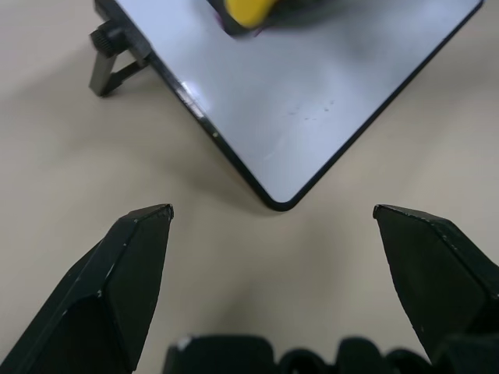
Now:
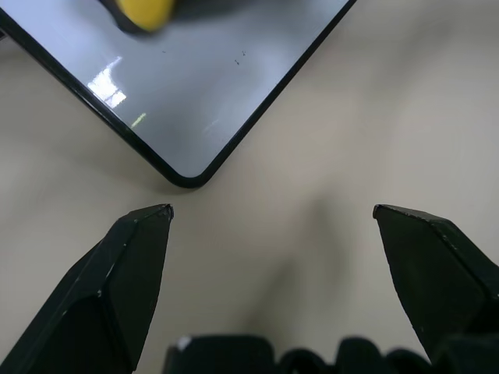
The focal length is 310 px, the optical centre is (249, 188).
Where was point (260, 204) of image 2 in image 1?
[339, 232]
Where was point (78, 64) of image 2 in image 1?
[206, 97]
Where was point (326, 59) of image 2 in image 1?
[405, 106]
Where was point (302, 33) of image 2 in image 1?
[386, 82]
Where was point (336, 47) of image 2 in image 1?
[415, 96]
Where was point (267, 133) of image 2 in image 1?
[348, 169]
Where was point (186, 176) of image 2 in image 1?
[278, 199]
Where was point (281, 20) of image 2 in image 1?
[368, 70]
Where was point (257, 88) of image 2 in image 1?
[344, 128]
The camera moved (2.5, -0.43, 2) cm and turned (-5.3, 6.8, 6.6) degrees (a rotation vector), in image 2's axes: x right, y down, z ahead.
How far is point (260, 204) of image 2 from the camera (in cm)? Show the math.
In image 1: (339, 232)
Lens distortion: small
With the camera's turn undone = (339, 232) rotated by (5.3, -6.8, -6.6) degrees = (302, 194)
Shift in x = 302 - 260 = 42 px
Pixels from centre = 302 - 249 = 53 px
Depth = (focal length · move right - pixels from centre · move ahead) / shift = (310 · 2.5 - 53 · 2) / 42 = (775 - 106) / 42 = 669 / 42 = 15.9 cm
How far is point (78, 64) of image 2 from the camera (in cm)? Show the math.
In image 1: (206, 97)
Lens distortion: small
With the camera's turn undone = (206, 97) rotated by (5.3, -6.8, -6.6) degrees = (153, 70)
Shift in x = 153 - 78 = 75 px
Pixels from centre = 153 - 249 = -96 px
Depth = (focal length · move right - pixels from centre · move ahead) / shift = (310 · 2.5 - (-96) · 2) / 75 = (775 - (-192)) / 75 = 967 / 75 = 12.9 cm
